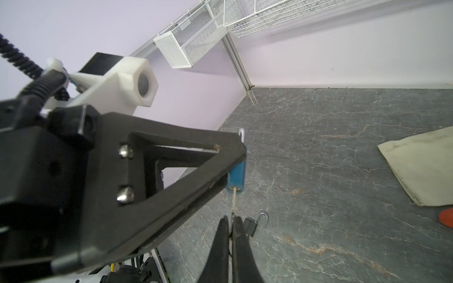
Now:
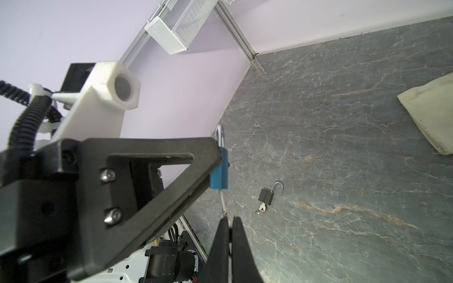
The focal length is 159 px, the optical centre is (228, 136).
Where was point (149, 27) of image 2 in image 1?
[158, 39]
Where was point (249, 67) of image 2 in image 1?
[244, 96]
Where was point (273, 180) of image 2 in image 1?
[258, 210]
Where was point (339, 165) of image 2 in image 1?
[324, 203]
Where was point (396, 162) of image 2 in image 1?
[378, 207]
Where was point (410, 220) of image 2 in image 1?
[392, 268]
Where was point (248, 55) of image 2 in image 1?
[245, 85]
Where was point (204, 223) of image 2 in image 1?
[175, 251]
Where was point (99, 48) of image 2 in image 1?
[102, 46]
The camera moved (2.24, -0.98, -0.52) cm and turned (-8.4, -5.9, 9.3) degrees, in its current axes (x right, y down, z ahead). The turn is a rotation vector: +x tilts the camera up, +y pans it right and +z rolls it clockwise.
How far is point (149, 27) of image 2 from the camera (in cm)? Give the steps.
Same point in image 1: (158, 39)
Lens distortion: small, but non-square pixels can throw off triangulation
Depth by eye ≈ 47.8 cm
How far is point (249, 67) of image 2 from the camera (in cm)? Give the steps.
Same point in image 1: (244, 96)
Lens distortion: small, but non-square pixels can throw off triangulation
Depth by eye ≈ 74.2 cm
